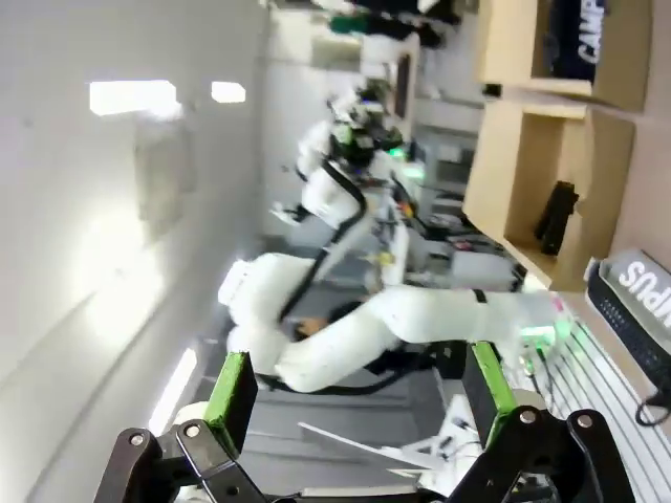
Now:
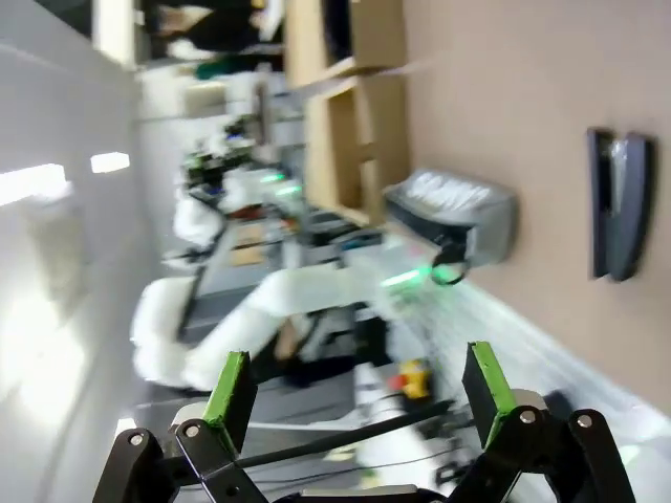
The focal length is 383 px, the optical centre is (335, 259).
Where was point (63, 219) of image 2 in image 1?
[172, 144]
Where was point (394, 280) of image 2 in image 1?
[533, 331]
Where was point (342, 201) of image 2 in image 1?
[508, 236]
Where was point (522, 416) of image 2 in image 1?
on the gripper
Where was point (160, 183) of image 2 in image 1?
[278, 126]
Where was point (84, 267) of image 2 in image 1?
[183, 195]
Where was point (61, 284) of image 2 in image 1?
[156, 206]
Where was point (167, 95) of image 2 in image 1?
[300, 40]
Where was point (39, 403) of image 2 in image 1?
[102, 322]
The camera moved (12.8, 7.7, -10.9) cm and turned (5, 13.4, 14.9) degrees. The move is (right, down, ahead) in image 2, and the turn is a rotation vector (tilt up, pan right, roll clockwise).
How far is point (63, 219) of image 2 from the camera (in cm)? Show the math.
Match in image 1: (172, 144)
Lens distortion: too large to triangulate
Estimated depth: about 257.6 cm
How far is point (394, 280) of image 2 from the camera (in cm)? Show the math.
Match in image 1: (533, 331)
Lens distortion: too large to triangulate
Estimated depth: about 92.9 cm
